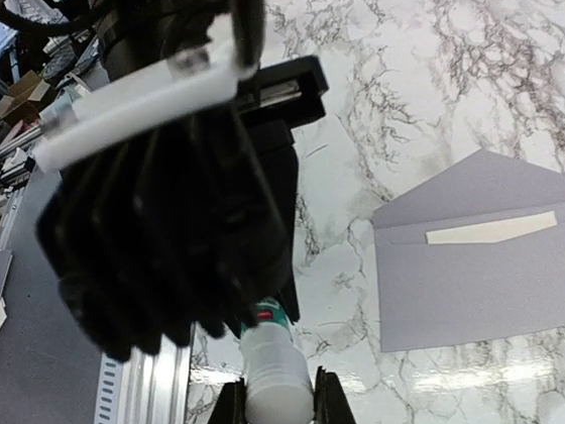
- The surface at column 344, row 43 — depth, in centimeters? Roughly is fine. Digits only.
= 46
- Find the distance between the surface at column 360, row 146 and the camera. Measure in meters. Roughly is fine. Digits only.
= 0.36
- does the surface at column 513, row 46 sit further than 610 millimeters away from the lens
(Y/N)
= N.
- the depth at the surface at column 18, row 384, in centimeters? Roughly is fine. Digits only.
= 37
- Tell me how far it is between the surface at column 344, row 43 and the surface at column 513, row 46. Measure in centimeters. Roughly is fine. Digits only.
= 24
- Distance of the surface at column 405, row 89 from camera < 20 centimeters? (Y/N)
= N.
